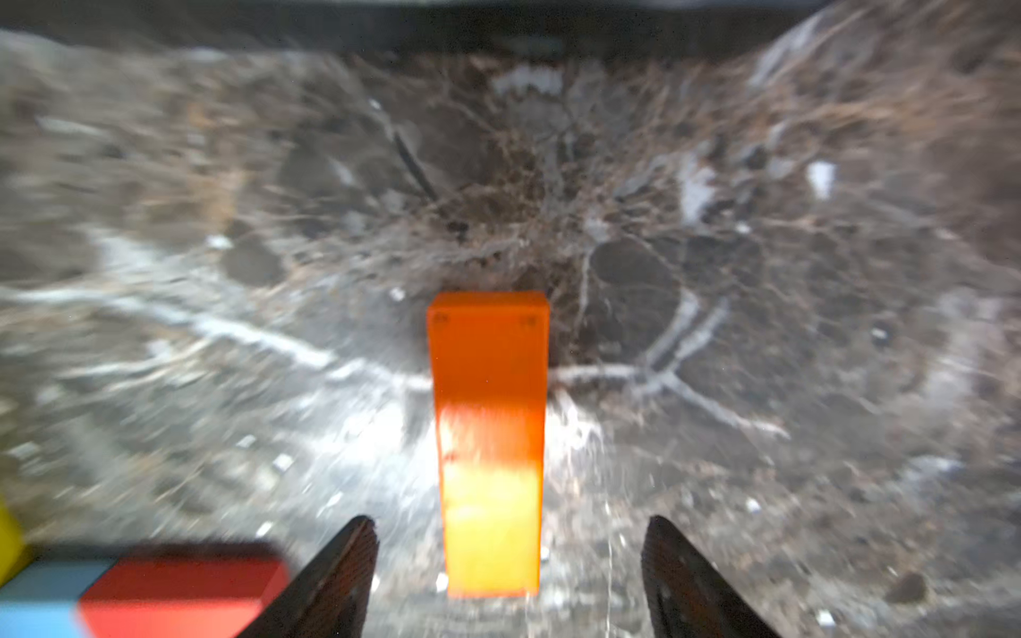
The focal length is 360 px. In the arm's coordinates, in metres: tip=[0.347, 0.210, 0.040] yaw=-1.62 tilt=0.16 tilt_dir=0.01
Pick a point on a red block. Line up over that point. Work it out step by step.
Red block: at (154, 599)
Where the gripper would land: (508, 508)
Gap right in the picture ≈ -0.115 m
Gap up in the picture ≈ -0.038 m
Picture right, in the arm's axes = (cos(yaw), sin(yaw)) = (cos(-1.62), sin(-1.62)) = (-0.049, -0.999)
Picture up, in the arm's axes = (-sin(yaw), cos(yaw)) = (0.999, -0.049)
Move = gap right × picture right + gap up × picture up = -0.115 × (-0.049, -0.999) + (-0.038) × (0.999, -0.049) = (-0.032, 0.117) m
Target = tip + move = (0.347, 0.210) + (-0.032, 0.117) = (0.315, 0.327) m
Distance to move = √((-0.032)² + 0.117²) = 0.121 m
Lined up before the move (within 0.02 m)? 0.121 ≥ 0.02, so no
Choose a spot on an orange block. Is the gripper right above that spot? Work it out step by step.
Orange block: at (487, 328)
Where the gripper would land: (508, 508)
Gap right in the picture ≈ -0.006 m
Gap up in the picture ≈ 0.051 m
Picture right, in the arm's axes = (cos(yaw), sin(yaw)) = (cos(-1.62), sin(-1.62)) = (-0.049, -0.999)
Picture up, in the arm's axes = (-sin(yaw), cos(yaw)) = (0.999, -0.049)
Move = gap right × picture right + gap up × picture up = -0.006 × (-0.049, -0.999) + 0.051 × (0.999, -0.049) = (0.051, 0.003) m
Target = tip + move = (0.347, 0.210) + (0.051, 0.003) = (0.398, 0.213) m
Distance to move = √(0.051² + 0.003²) = 0.051 m
Lined up (within 0.02 m)? 0.051 ≥ 0.02, so no
